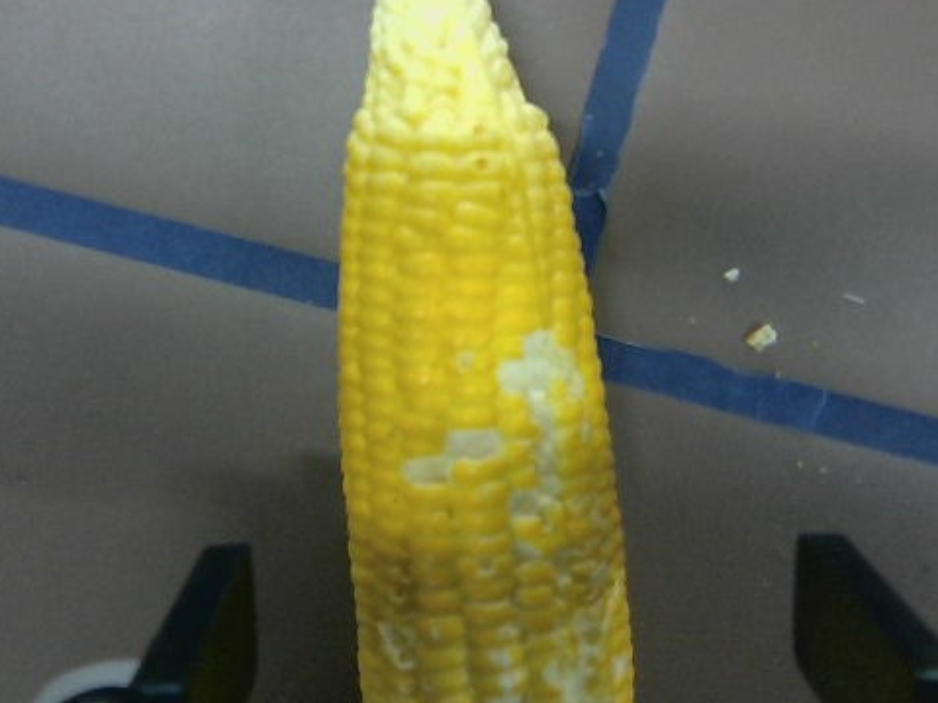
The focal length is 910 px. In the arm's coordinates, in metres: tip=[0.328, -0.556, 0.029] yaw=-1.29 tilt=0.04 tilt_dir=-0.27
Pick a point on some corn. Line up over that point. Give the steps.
Corn: pixel (486, 531)
Going straight down, the gripper lands at: (516, 562)
Gap right in the picture ≈ -0.006 m
Gap up in the picture ≈ 0.013 m
Picture right, in the arm's axes = (cos(yaw), sin(yaw)) = (cos(-1.29), sin(-1.29)) = (0.277, -0.961)
Picture up, in the arm's axes = (-sin(yaw), cos(yaw)) = (0.961, 0.277)
Move = gap right × picture right + gap up × picture up = -0.006 × (0.277, -0.961) + 0.013 × (0.961, 0.277) = (0.011, 0.009) m
New position = tip + move = (0.328, -0.556) + (0.011, 0.009) = (0.339, -0.547) m
Length of the move = √(0.011² + 0.009²) = 0.014 m
Lined up before the move (within 0.02 m)? 0.014 < 0.02, so yes
